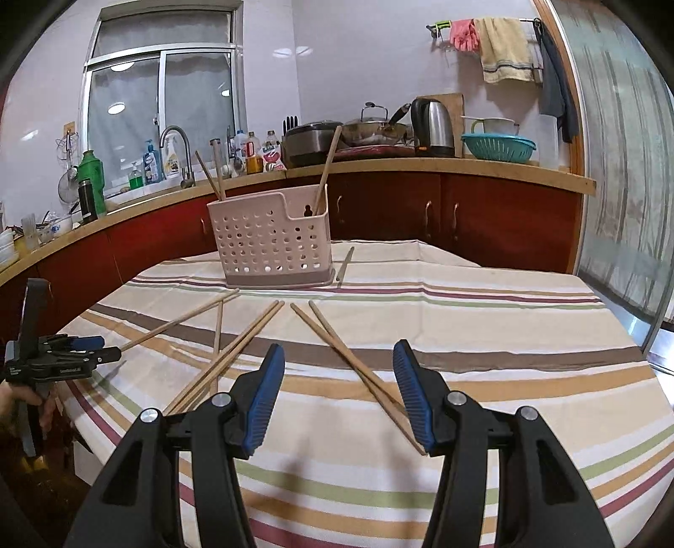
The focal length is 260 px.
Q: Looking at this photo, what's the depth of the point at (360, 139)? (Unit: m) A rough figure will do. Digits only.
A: 0.95
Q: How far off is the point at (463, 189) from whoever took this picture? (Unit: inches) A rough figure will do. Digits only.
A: 23
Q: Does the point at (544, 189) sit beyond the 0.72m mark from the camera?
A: no
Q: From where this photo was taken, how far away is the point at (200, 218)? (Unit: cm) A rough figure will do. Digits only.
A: 84
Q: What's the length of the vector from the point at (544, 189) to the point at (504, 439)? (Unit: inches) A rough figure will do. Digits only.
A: 24
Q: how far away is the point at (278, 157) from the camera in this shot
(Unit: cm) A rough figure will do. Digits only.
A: 125
